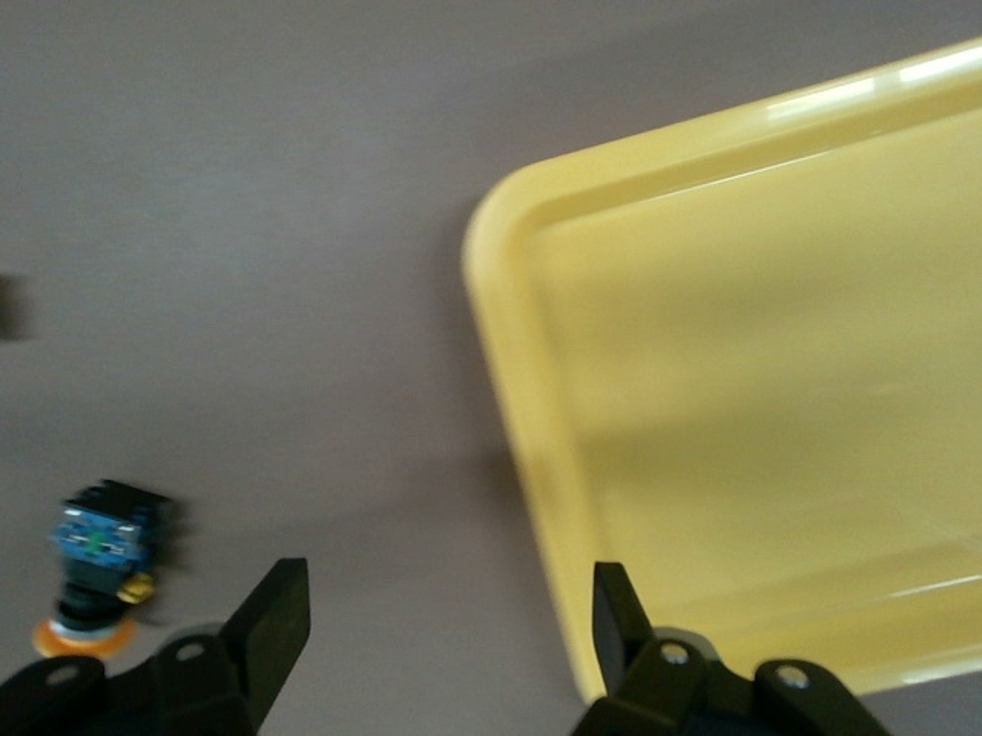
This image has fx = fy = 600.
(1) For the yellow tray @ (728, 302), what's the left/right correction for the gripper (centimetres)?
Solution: Right by 11.3 centimetres
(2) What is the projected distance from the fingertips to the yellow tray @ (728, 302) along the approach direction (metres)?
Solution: ~0.101 metres
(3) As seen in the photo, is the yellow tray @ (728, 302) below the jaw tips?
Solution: No
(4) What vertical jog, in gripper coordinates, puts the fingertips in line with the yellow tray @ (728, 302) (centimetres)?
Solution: Up by 7.8 centimetres
